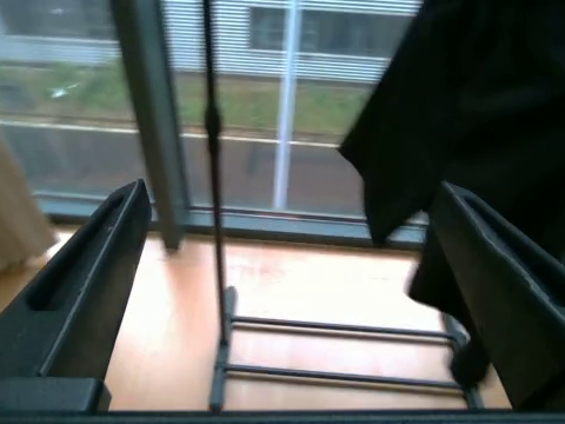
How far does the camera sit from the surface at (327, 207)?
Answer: 1534 mm
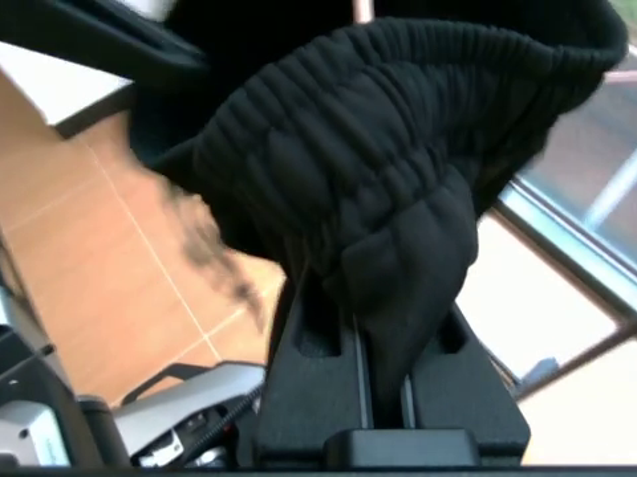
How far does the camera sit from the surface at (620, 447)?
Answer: 976 mm
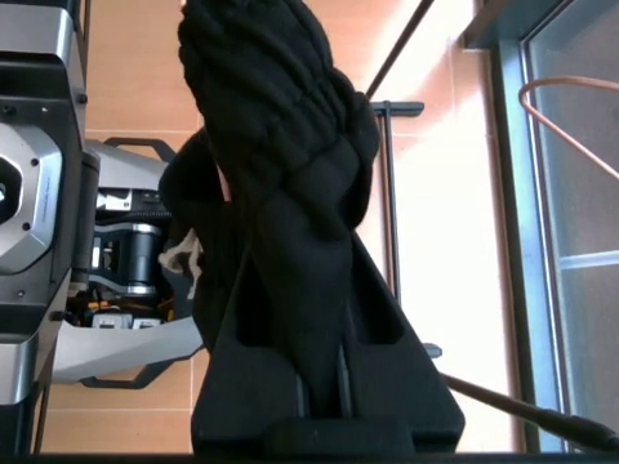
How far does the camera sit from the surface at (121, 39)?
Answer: 1221 mm
